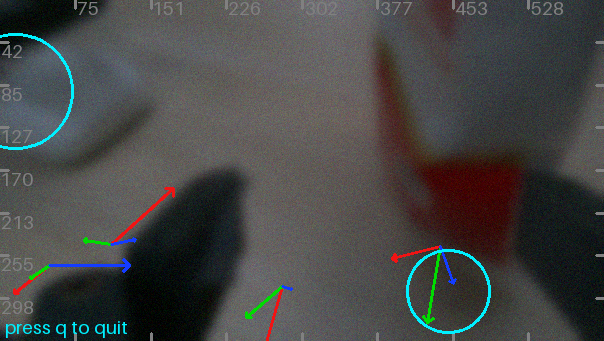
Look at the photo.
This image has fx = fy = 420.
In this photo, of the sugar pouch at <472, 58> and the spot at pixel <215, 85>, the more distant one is the spot at pixel <215, 85>.
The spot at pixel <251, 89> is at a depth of 10.7 in.
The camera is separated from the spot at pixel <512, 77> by 3.6 in.
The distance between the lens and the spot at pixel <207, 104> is 10.5 in.
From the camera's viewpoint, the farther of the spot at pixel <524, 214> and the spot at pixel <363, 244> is the spot at pixel <363, 244>.
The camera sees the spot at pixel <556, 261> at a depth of 3.1 in.
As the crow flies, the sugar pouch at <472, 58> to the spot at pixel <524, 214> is 1.5 in.
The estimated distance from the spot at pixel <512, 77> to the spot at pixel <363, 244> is 4.1 in.
